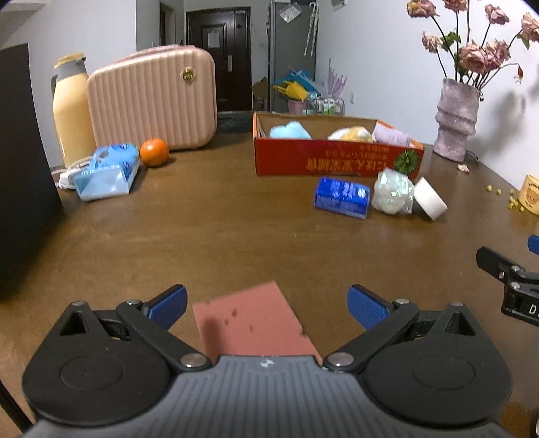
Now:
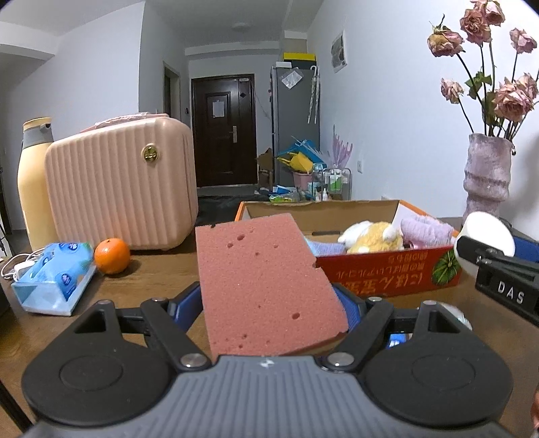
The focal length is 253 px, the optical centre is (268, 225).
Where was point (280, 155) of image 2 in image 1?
[276, 83]
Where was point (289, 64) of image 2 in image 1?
[287, 1]
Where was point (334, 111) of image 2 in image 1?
[330, 45]
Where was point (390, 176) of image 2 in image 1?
[380, 108]
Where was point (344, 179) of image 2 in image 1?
[337, 108]
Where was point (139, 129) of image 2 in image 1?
[179, 57]
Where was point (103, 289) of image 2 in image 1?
[150, 176]
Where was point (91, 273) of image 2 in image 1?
[137, 166]
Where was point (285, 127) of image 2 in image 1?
[281, 58]
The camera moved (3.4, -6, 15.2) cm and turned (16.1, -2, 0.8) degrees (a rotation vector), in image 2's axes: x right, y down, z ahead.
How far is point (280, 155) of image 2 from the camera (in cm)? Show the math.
Same point in image 1: (276, 83)
Lens distortion: too large to triangulate
Depth by eye ≈ 279.4 cm
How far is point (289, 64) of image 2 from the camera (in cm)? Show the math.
Same point in image 1: (287, 1)
Lens distortion: too large to triangulate
Depth by eye ≈ 256.8 cm
